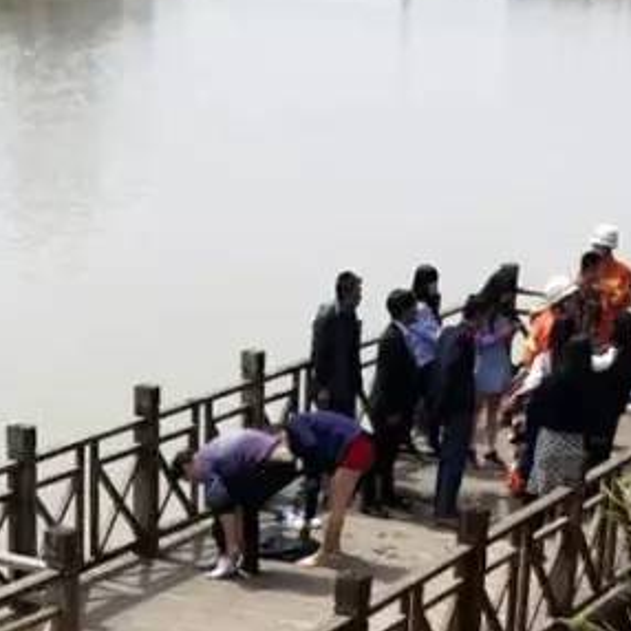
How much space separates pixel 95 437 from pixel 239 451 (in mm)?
967

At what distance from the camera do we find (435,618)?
7.81m

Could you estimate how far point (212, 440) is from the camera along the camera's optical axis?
8.71m

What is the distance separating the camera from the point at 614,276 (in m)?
10.1

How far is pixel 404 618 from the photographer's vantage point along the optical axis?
668 centimetres

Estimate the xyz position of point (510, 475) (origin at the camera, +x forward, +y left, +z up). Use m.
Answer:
(9.47, -1.23, -1.01)

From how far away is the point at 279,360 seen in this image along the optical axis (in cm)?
1554

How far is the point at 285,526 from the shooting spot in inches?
344

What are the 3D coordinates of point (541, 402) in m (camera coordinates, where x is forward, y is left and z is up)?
(8.35, -1.26, -0.49)

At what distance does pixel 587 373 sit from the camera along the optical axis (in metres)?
8.24

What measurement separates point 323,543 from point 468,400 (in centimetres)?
118

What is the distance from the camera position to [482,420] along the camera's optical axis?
10428 mm

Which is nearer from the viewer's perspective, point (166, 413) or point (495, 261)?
point (166, 413)

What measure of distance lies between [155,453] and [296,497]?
1.04 metres

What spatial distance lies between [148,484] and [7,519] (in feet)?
3.02

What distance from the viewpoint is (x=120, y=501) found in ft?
27.2

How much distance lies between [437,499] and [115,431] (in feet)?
6.62

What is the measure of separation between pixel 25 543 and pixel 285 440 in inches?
59.2

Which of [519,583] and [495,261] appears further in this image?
[495,261]

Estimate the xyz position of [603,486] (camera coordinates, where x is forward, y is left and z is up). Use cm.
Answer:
(815, -157, -93)
